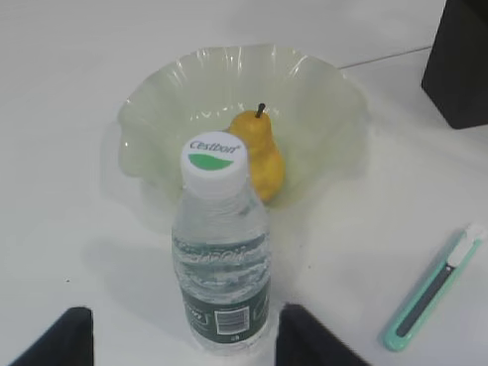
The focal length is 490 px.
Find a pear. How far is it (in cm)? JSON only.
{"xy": [259, 160], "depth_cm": 38.8}
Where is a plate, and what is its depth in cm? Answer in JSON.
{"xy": [156, 108], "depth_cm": 47.3}
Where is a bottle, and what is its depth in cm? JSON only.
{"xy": [219, 259], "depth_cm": 26.0}
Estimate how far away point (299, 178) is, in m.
0.44
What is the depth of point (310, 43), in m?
0.57
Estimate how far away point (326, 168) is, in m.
0.41
